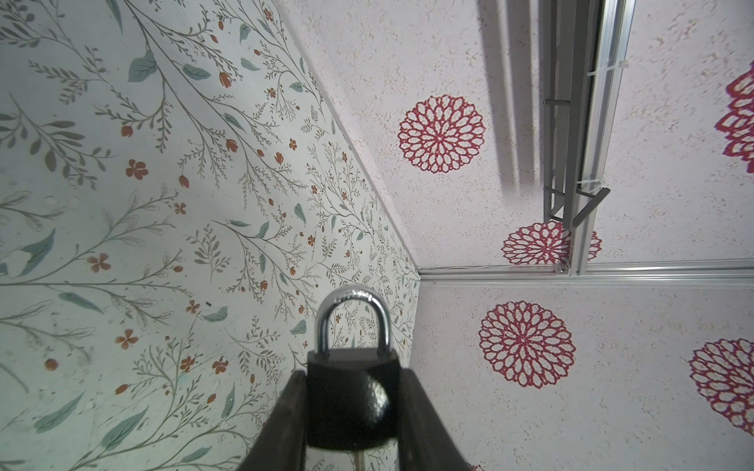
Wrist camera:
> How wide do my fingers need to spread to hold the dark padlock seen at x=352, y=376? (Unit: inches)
Around 1.2 in, I'd say.
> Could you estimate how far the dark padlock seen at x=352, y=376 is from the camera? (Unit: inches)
Its depth is about 3.3 in.
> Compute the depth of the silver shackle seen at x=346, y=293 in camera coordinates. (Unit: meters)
Roughly 0.092 m.
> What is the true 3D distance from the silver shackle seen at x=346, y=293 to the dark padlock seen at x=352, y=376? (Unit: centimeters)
I get 2.5 cm.
